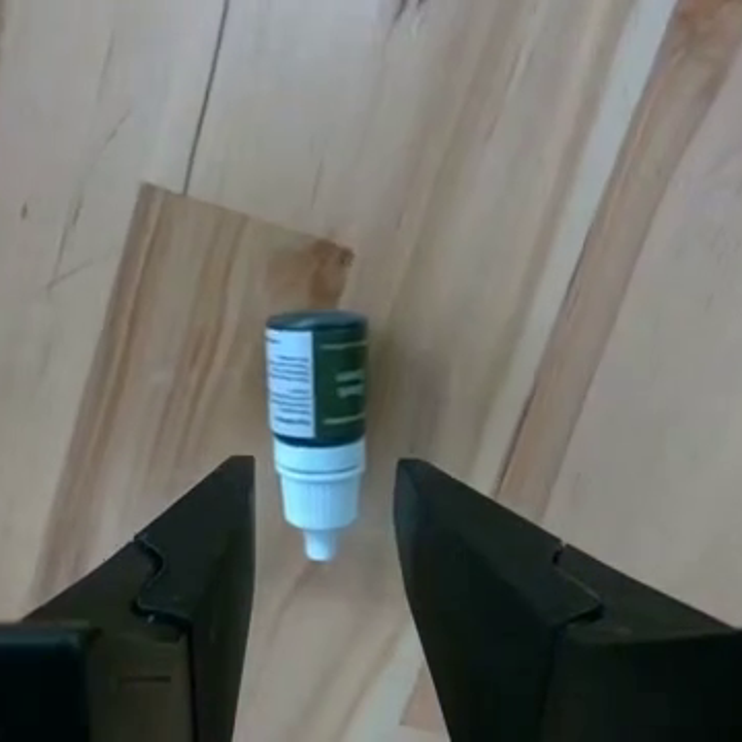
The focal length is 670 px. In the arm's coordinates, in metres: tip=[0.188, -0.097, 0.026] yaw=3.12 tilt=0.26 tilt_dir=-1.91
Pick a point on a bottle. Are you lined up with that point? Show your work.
Bottle: at (314, 339)
Where the gripper would land: (327, 478)
Gap right in the picture ≈ -0.003 m
Gap up in the picture ≈ 0.025 m
Picture right, in the arm's axes = (cos(yaw), sin(yaw)) = (cos(3.12), sin(3.12)) = (-1.000, 0.022)
Picture up, in the arm's axes = (-sin(yaw), cos(yaw)) = (-0.022, -1.000)
Move = gap right × picture right + gap up × picture up = -0.003 × (-1.000, 0.022) + 0.025 × (-0.022, -1.000) = (0.002, -0.025) m
Target = tip + move = (0.188, -0.097) + (0.002, -0.025) = (0.190, -0.122) m
Length of the move = √(0.002² + (-0.025)²) = 0.025 m
Lined up (within 0.02 m)? 0.025 ≥ 0.02, so no
